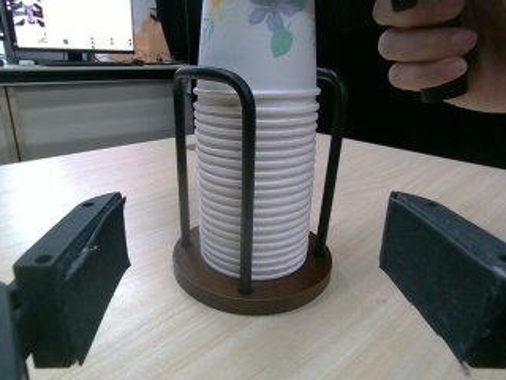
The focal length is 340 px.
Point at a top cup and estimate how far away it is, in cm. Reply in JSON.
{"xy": [258, 32], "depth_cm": 16.2}
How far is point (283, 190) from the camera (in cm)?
18.7
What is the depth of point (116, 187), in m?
0.378
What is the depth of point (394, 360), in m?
0.165
